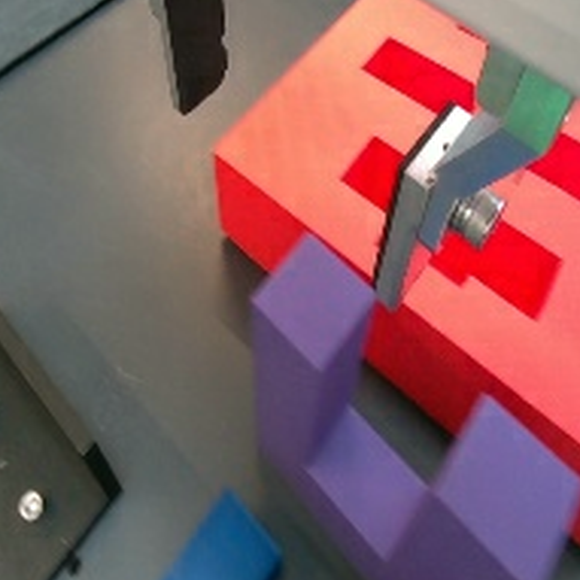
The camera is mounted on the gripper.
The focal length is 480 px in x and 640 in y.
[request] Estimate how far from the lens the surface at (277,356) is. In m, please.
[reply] 0.164 metres.
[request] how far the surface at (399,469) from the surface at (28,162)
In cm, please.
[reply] 28.3 centimetres.
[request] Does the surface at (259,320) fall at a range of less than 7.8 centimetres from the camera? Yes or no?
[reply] No.
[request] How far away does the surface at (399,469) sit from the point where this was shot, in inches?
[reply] 7.9 inches.
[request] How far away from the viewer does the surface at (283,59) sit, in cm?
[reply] 37.6 centimetres.
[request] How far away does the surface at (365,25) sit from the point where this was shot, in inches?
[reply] 12.1 inches.
